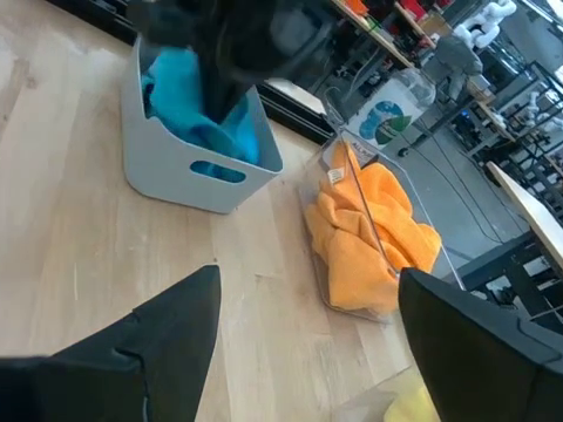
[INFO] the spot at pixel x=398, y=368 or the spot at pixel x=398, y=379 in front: spot at pixel x=398, y=379
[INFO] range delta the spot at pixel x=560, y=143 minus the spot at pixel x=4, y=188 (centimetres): 391.1
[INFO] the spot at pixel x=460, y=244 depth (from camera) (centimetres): 330.1
